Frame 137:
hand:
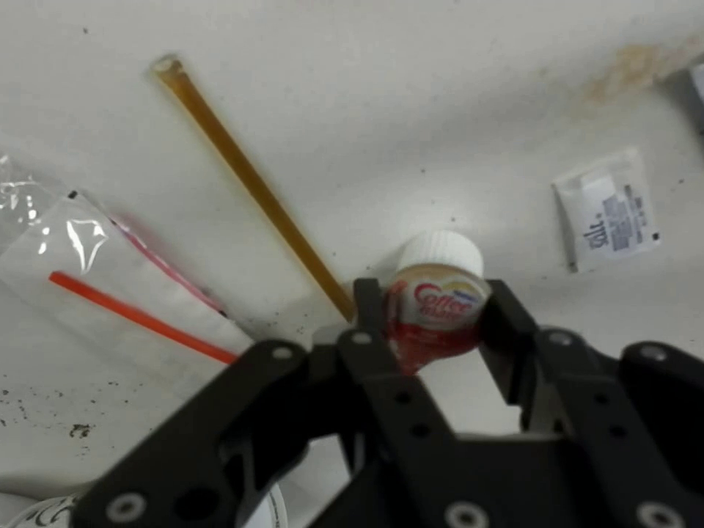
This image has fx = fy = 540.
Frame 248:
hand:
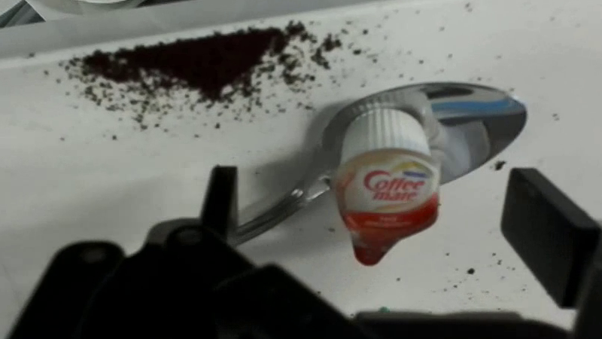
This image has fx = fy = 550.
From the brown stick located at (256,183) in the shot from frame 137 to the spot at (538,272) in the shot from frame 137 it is 3.9 inches.
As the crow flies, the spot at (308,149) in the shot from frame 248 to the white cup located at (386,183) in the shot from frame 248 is 1.5 inches.
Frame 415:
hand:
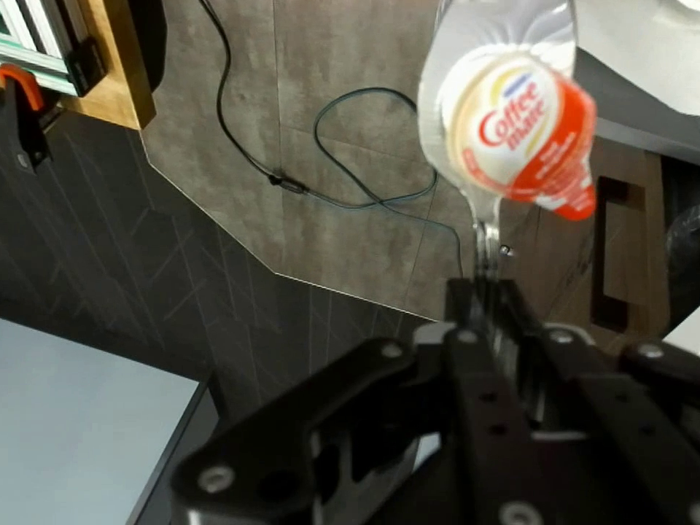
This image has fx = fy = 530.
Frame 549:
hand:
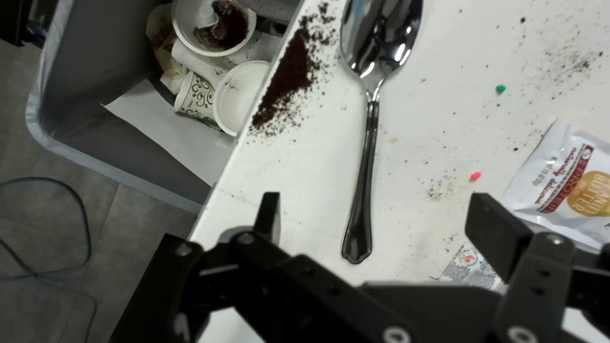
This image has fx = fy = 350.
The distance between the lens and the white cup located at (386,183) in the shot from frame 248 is 6.3 inches.
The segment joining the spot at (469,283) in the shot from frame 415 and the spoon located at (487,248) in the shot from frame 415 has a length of 0.5 inches.
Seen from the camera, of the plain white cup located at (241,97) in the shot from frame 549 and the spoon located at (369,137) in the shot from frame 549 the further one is the plain white cup.
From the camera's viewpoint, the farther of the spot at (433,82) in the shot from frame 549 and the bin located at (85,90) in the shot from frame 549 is the bin located at (85,90) in the shot from frame 549.
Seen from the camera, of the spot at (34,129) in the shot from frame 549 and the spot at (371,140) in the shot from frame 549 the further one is the spot at (34,129) in the shot from frame 549.
